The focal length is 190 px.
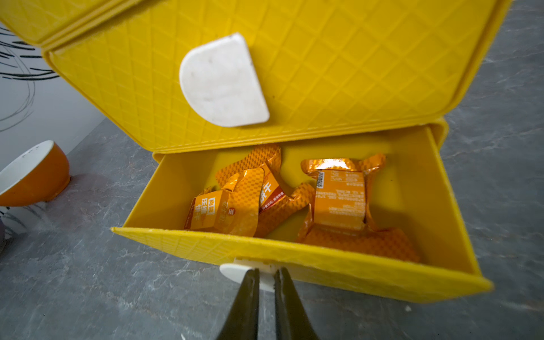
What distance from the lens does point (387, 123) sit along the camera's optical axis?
8.8 centimetres

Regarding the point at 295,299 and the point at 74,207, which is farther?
the point at 74,207

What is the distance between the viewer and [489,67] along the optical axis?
0.183 meters

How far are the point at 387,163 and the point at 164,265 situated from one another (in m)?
0.213

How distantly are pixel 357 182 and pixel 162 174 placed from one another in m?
0.145

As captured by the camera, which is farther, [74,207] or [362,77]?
[74,207]

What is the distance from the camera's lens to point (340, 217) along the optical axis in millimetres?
120

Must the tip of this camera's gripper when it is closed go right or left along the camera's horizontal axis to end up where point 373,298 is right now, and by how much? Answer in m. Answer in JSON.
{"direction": "right", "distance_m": 0.065}

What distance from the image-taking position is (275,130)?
0.100 m

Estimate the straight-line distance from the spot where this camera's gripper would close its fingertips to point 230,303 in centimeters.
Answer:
6.8

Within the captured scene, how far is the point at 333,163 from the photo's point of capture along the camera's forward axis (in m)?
0.149

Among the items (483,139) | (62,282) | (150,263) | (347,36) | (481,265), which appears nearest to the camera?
(347,36)

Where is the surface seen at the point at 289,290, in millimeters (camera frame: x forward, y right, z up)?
(75, 9, -45)

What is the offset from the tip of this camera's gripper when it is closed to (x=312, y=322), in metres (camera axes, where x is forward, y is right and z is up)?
(0.024, 0.028, -0.039)

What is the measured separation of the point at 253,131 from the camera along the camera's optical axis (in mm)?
102

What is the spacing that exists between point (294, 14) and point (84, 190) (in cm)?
40.2

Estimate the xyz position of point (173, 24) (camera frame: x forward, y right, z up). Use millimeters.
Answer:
(69, -34, 49)

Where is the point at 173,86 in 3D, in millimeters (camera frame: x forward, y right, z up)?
(89, -43, 36)

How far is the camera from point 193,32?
7.0 centimetres

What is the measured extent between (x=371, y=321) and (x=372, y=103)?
114 millimetres

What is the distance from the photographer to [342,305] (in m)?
0.119

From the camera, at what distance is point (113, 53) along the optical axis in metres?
0.081

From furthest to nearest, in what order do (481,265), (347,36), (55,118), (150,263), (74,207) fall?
1. (55,118)
2. (74,207)
3. (150,263)
4. (481,265)
5. (347,36)

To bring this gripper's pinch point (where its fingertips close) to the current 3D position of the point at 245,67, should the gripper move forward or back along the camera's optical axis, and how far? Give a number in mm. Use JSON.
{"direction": "back", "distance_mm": 25}

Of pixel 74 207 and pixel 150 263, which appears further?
pixel 74 207

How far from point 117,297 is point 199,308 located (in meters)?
0.092

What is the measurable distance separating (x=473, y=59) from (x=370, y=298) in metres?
0.120
